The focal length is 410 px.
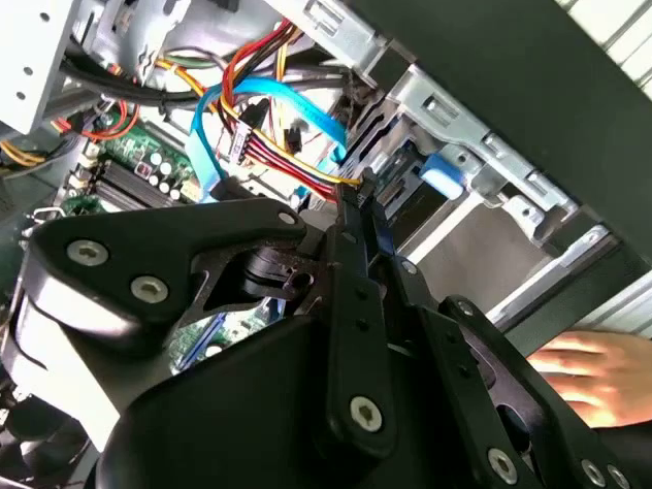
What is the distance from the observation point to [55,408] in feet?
1.095

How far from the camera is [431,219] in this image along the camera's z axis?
6.75 inches

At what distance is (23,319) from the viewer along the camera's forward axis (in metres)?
0.072

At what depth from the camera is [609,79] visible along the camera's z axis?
0.403 ft

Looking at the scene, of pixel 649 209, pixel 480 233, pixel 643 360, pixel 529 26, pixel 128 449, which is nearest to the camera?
pixel 128 449

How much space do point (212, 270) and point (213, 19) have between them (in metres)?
0.241

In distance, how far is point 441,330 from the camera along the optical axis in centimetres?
9.5

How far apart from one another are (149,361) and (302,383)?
0.090 feet

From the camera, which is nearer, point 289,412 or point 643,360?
point 289,412

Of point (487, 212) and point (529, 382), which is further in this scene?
point (487, 212)

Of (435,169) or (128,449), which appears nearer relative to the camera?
(128,449)

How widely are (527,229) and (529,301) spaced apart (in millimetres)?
31

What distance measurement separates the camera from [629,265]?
0.507 ft

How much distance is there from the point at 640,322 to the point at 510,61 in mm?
388

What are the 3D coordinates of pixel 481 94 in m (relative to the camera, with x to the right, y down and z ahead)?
(0.049, -0.047, 0.127)

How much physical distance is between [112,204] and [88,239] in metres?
0.286

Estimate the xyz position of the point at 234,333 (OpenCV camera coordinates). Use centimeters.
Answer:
(-8.9, 8.7, 39.7)

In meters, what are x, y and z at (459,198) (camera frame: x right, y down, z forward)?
(0.055, -0.019, 0.167)

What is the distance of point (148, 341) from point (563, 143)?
0.446ft

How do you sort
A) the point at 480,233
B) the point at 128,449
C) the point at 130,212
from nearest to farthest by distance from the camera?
the point at 128,449, the point at 130,212, the point at 480,233

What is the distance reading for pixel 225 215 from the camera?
3.97 inches

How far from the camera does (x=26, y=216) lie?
30.7 cm

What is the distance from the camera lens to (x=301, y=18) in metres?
0.122
